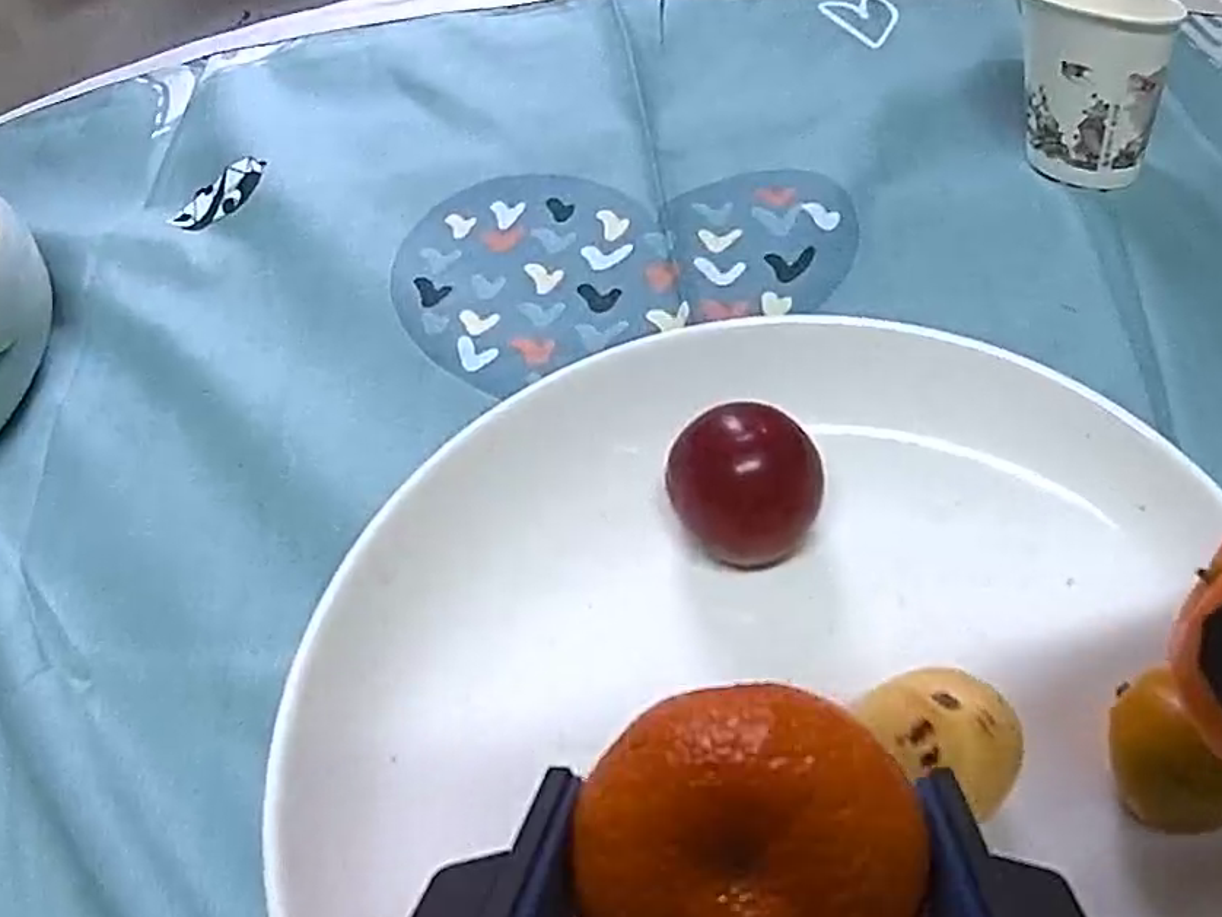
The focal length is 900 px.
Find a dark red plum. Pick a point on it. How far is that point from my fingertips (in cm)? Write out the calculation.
Where the fingertips would meet: pixel (743, 792), depth ~ 13.1 cm
Dark red plum: pixel (745, 483), depth ~ 20.9 cm
Ahead = object depth - fingertip depth = 20.9 - 13.1 = 7.8 cm
Right of the fingertips ~ 0.1 cm
Down from the fingertips ~ -5.2 cm
Distance = sqrt(ahead**2 + right**2 + down**2) = sqrt(7.8**2 + 0.1**2 + (-5.2)**2) = 9.4 cm
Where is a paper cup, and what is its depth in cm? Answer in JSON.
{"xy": [1097, 77], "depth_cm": 29.5}
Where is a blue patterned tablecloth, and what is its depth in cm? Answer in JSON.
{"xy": [61, 566], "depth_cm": 22.0}
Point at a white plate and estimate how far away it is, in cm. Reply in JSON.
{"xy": [397, 685], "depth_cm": 19.6}
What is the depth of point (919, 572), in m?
0.234
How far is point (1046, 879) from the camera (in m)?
0.092
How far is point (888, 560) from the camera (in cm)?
23.5
